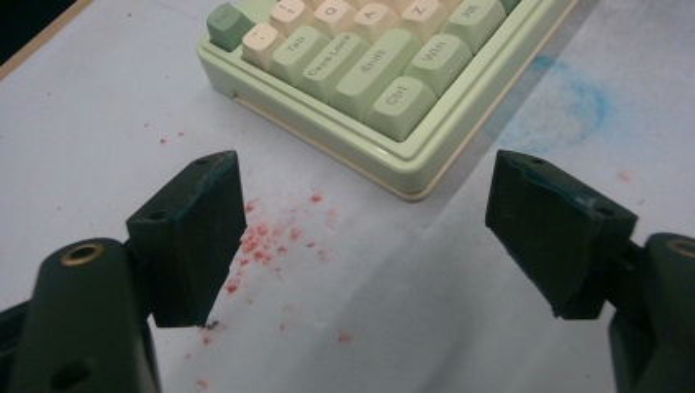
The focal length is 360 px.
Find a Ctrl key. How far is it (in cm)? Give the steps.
Pixel: (397, 112)
Endpoints: (381, 131), (421, 82)
Size in the image = sqrt((421 - 381)^2 + (131 - 82)^2) = 63 px
Actual size ≈ 2.2 cm
Distance = focal length * actual size / size in the image = 360 * 2.2 / 63 = 12.6 cm
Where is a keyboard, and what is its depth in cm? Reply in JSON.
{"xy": [382, 77], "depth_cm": 13.4}
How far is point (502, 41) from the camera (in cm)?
13.3
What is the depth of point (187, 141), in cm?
19.6
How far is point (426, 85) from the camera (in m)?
0.128
